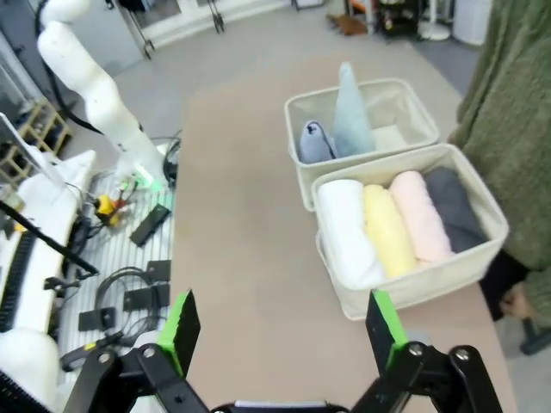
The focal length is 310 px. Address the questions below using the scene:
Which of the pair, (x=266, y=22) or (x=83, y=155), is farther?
(x=266, y=22)

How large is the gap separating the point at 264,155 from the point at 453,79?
2176mm

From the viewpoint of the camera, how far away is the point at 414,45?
97.26 inches

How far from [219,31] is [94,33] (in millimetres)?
1710

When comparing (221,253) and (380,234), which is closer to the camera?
(380,234)

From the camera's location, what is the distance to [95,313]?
76.8cm

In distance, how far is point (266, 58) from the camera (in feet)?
9.186

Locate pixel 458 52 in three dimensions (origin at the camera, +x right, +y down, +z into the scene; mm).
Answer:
(1699, -1510, 2296)

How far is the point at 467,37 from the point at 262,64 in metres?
2.039

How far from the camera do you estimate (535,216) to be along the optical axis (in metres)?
0.401

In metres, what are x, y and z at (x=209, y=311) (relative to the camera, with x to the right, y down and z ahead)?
(-0.129, 0.190, 0.579)

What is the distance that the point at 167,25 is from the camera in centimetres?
359.4

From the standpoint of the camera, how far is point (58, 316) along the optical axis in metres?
0.813

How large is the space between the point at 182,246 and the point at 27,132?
9.536 ft

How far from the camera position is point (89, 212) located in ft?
3.310

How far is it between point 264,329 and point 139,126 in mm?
748

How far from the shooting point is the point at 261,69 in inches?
106.18

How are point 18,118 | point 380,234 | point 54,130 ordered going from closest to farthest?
point 380,234
point 18,118
point 54,130

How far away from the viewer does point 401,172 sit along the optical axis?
549 millimetres

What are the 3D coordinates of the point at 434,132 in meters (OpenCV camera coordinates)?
(0.300, -0.155, 0.530)

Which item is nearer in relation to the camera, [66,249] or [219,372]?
[219,372]

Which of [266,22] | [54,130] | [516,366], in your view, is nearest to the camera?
[516,366]

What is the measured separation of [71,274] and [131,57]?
3785mm
